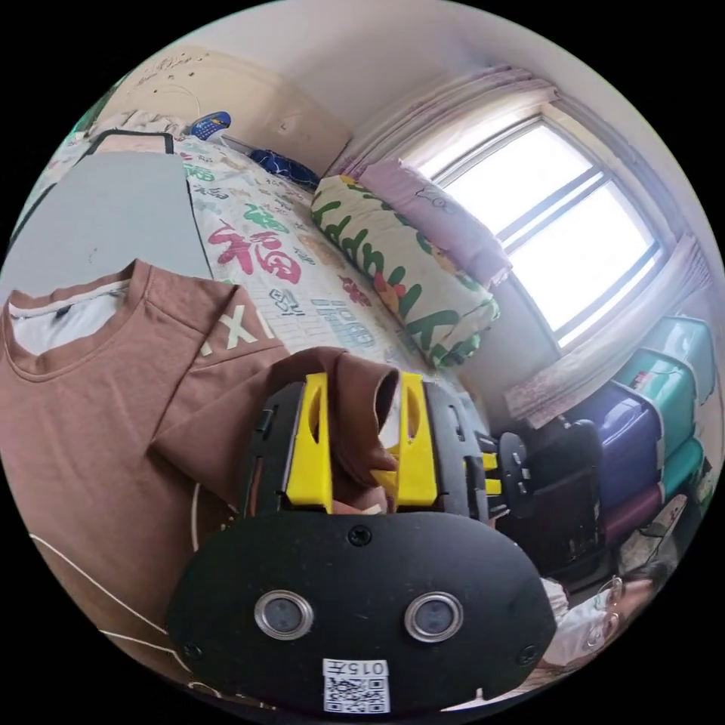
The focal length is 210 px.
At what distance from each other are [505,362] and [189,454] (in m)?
1.848

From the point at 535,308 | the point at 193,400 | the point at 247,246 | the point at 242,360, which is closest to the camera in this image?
the point at 193,400

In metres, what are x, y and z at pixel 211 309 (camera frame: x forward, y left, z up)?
(0.290, 0.260, 0.102)

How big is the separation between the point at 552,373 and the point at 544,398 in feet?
0.671

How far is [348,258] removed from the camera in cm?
105.2

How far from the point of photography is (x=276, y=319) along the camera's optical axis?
422 mm

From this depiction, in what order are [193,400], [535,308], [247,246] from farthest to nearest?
1. [535,308]
2. [247,246]
3. [193,400]

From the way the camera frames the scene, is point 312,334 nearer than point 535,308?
Yes

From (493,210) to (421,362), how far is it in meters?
1.674

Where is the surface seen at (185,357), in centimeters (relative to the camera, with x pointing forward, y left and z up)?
(20.8, 22.9, 1.6)

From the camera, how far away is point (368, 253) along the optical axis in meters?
0.920

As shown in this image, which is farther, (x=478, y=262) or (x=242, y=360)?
(x=478, y=262)

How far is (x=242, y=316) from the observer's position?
0.311 m

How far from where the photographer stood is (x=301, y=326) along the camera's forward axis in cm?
47.3

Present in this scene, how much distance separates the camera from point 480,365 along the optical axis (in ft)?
5.137

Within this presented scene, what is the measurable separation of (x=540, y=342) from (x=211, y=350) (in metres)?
1.935

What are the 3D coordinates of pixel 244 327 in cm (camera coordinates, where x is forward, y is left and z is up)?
(30.6, 19.9, 6.9)

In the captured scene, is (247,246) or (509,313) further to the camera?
(509,313)

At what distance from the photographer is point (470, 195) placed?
1.388m

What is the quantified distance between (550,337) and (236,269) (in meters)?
1.962

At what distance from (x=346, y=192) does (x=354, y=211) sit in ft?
0.627

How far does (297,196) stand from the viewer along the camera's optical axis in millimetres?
1149

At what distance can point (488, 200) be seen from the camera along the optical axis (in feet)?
4.371
